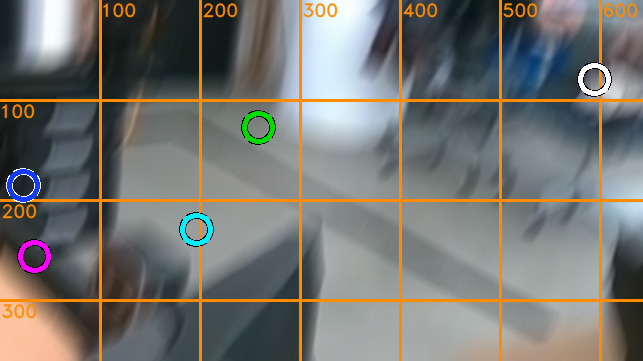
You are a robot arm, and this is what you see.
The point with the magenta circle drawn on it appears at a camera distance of 0.45 metres.
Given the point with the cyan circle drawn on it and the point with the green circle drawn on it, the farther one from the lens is the point with the green circle drawn on it.
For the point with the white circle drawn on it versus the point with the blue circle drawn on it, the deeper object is the point with the white circle drawn on it.
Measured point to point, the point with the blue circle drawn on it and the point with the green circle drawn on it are 2.83 metres apart.
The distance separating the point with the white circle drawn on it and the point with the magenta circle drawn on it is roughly 2.97 metres.
